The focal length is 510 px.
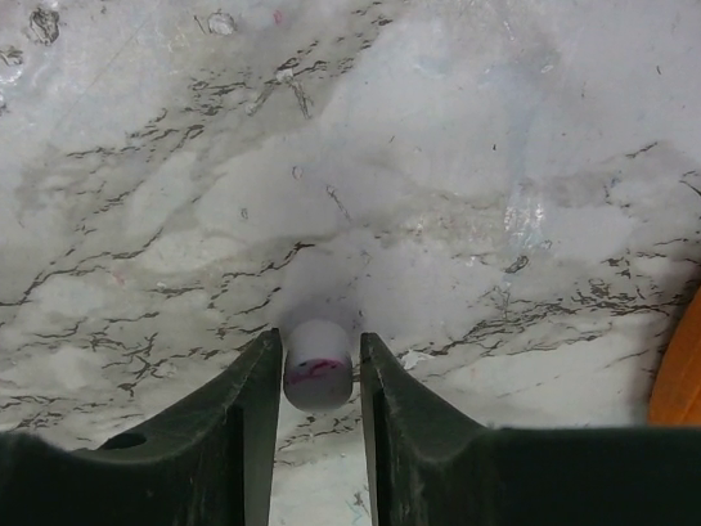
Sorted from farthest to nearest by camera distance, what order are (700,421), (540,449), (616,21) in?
(700,421) > (616,21) > (540,449)

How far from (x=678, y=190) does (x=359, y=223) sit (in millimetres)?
90

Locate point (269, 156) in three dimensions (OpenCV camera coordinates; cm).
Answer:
(-2.1, -2.8, 13.4)

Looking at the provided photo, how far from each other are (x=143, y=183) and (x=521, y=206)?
104mm

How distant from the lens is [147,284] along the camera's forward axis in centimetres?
14.7

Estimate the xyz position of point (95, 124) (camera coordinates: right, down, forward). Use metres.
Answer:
(-0.066, -0.036, 0.129)

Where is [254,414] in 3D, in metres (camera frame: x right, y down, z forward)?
(-0.021, 0.033, 0.108)

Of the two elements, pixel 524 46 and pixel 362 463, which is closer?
pixel 524 46

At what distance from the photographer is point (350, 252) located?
0.479 ft

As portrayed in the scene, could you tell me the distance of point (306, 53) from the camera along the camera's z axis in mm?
124

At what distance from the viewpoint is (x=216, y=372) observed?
16.1cm

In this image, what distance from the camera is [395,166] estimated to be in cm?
13.7

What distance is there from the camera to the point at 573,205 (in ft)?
0.47

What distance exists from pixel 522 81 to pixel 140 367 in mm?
139

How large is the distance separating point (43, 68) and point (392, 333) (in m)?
0.12

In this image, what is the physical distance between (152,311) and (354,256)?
0.06 metres

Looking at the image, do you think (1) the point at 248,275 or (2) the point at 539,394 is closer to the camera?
(1) the point at 248,275

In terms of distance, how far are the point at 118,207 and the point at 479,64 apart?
0.335 feet

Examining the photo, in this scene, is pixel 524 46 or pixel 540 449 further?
pixel 524 46

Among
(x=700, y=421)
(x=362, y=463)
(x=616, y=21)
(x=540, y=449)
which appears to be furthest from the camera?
(x=362, y=463)

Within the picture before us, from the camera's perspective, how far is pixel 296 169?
0.14m

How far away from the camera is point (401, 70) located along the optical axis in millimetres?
127

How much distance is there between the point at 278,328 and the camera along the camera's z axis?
15.5cm
